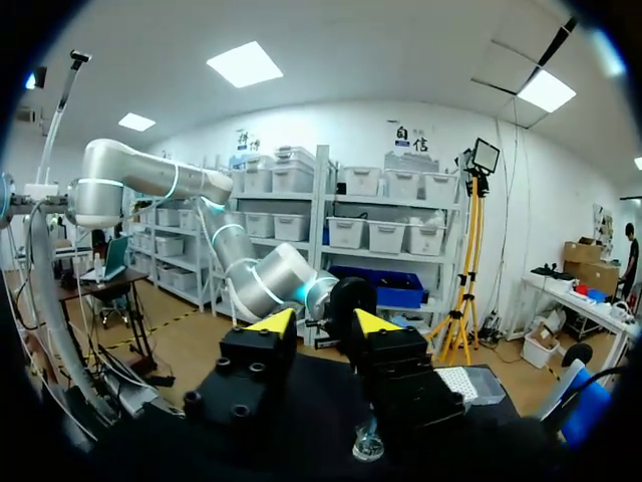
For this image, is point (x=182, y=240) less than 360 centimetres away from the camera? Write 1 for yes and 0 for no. 1
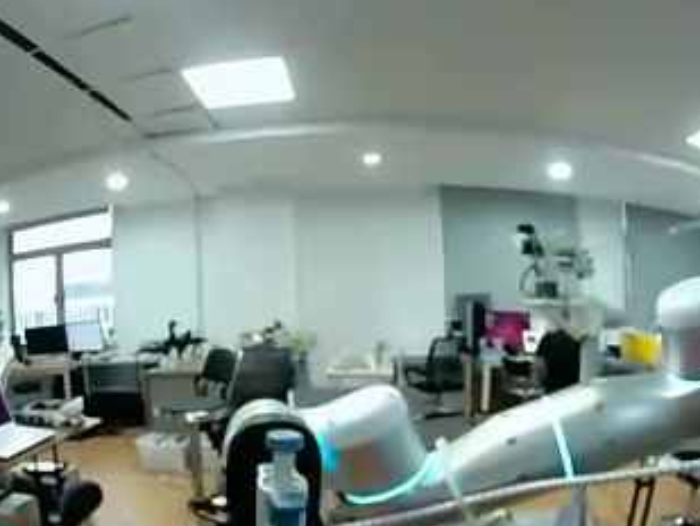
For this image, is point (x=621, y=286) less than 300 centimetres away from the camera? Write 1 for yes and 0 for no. 0
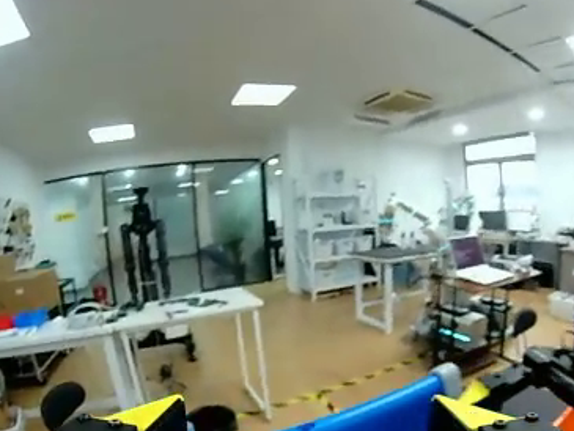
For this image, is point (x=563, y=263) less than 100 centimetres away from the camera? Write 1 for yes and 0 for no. 0
